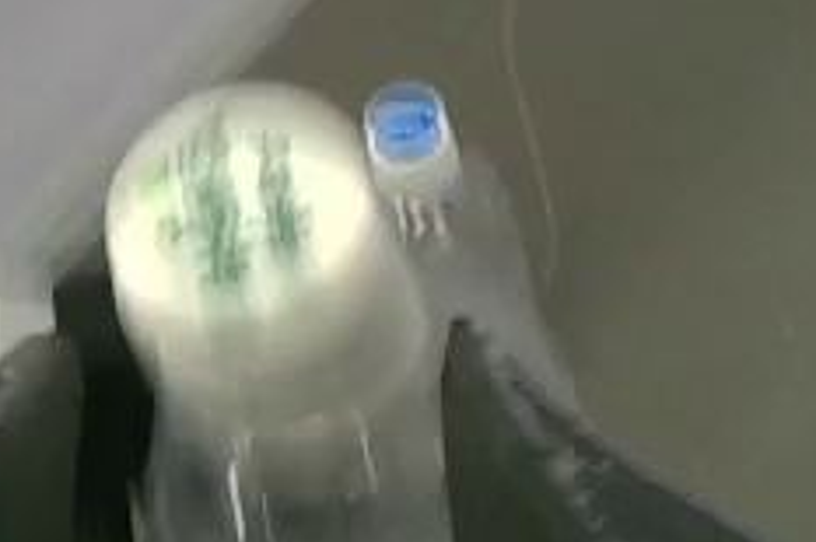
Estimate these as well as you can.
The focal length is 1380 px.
**Question:** To find the white cap at 267,281 in a copy of this photo flipped top-to-bottom, should you look on the right or left?
A) right
B) left
**Answer:** B)

**Question:** If you stood in front of the camera facing into its lens, which hand would be on the side of the white cap at 267,281: left or right?
A) right
B) left
**Answer:** A)

